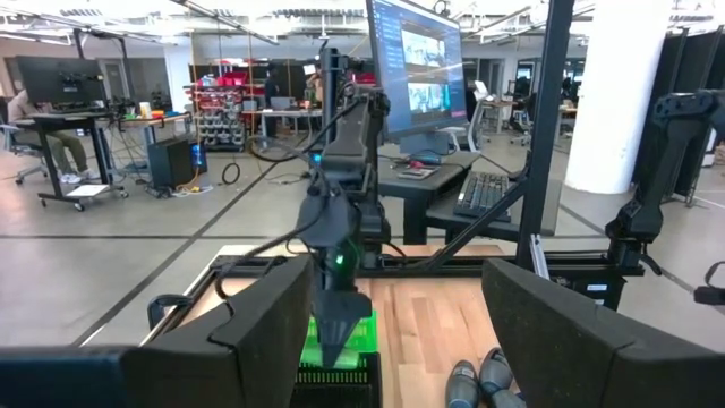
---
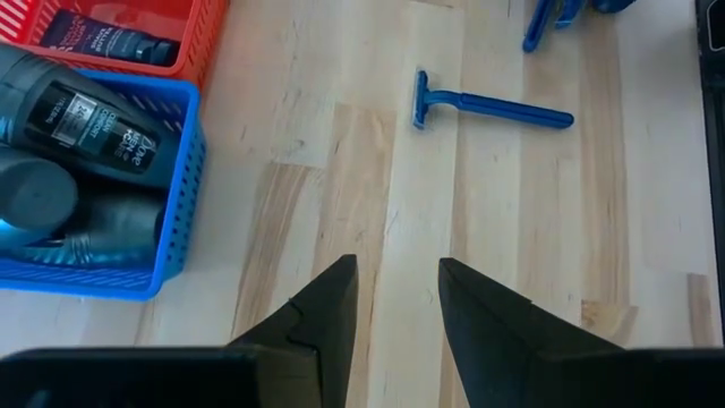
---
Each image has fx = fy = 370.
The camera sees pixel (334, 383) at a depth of 0.07 meters.
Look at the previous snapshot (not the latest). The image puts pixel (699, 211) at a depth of 3.27 meters.
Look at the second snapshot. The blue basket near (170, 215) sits 0.18 meters from the camera.
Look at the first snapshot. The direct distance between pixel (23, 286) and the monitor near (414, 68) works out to 2.75 meters.
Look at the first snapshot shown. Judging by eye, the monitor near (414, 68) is 1.12 meters from the camera.
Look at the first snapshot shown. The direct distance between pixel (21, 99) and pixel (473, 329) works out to 4.47 meters.
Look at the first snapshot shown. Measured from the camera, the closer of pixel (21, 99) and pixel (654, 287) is pixel (654, 287).
